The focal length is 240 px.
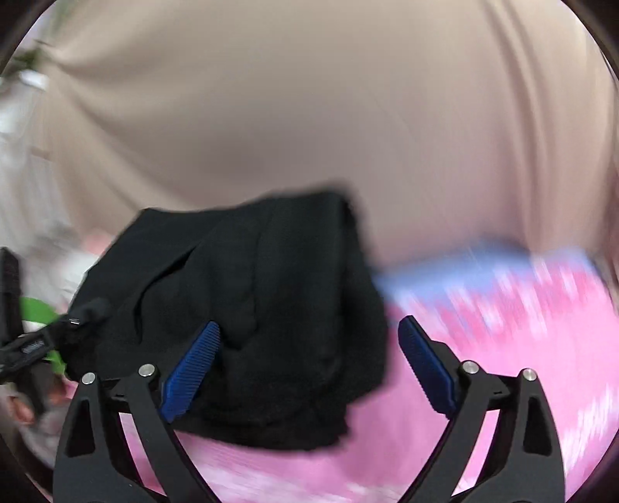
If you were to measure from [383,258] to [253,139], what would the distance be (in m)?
0.303

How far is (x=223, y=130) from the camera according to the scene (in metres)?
0.312

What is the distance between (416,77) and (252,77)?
0.704ft

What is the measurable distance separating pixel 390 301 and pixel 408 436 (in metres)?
0.249

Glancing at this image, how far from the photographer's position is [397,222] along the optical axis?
36.1 cm

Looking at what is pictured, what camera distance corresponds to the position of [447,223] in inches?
13.85

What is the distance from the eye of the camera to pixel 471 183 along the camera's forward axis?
0.292 m

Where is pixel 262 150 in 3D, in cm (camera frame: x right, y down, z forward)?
(-6.7, -15.0, 31.6)

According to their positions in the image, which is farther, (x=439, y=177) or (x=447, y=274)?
(x=447, y=274)

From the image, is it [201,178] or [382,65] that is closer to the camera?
[382,65]

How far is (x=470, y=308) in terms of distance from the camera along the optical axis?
0.318 meters

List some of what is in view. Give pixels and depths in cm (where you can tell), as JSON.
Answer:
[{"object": "blue band", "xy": [484, 259]}, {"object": "pants", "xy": [255, 310]}, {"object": "pink cover", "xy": [503, 348], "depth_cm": 23.3}]

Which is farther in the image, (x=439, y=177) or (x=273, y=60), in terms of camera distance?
(x=439, y=177)

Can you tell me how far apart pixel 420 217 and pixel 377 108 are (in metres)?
0.184

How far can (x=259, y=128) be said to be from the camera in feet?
0.977

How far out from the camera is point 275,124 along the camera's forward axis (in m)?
0.289

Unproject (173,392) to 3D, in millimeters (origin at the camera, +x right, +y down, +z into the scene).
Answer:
(-47, 47, 62)

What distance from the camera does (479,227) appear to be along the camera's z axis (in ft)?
1.148
